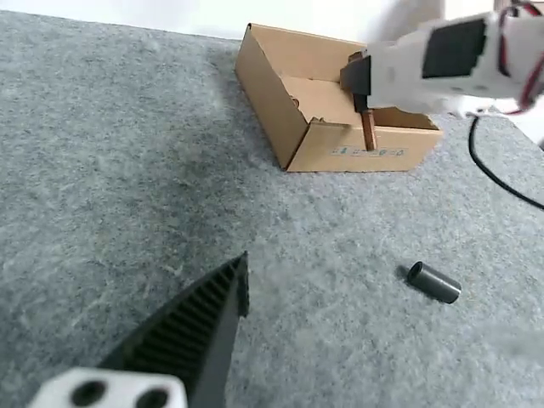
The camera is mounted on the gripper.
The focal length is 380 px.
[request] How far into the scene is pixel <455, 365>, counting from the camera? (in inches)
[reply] 9.9
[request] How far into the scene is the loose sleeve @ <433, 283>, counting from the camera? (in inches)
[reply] 11.0
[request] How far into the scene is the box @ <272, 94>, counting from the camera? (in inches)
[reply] 13.0
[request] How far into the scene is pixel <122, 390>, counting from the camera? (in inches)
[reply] 2.8
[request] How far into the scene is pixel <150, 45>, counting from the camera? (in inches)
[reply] 14.6
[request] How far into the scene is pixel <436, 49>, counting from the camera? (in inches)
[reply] 7.8
